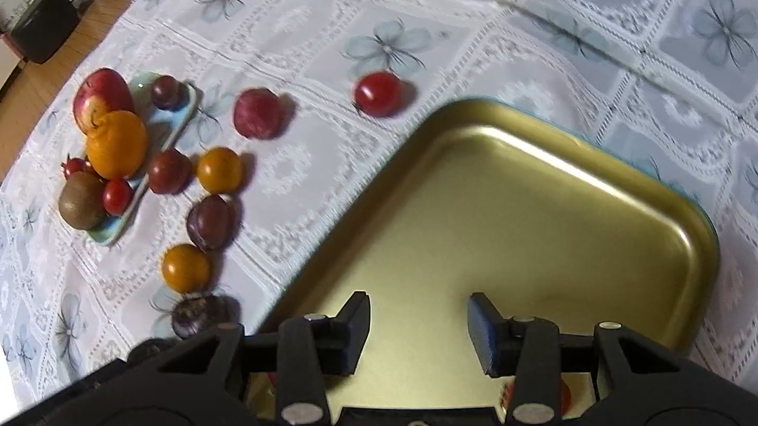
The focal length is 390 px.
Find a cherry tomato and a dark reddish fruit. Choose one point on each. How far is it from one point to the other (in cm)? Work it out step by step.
Cherry tomato: pixel (119, 191), depth ≈ 28.6 cm
Dark reddish fruit: pixel (377, 96), depth ≈ 27.4 cm
Offset across the image ≈ 25.7 cm
Depth offset = 28.6 − 27.4 = 1.2 cm
Distance = √(offset across the image² + depth offset²) = √(25.7² + 1.2²) = 25.7 cm
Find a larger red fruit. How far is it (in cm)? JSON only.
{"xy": [104, 93], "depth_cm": 29.1}
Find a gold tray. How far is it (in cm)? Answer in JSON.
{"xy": [491, 200], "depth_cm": 25.3}
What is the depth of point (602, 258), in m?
0.23
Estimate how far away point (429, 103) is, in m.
0.29
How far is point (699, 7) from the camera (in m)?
0.26
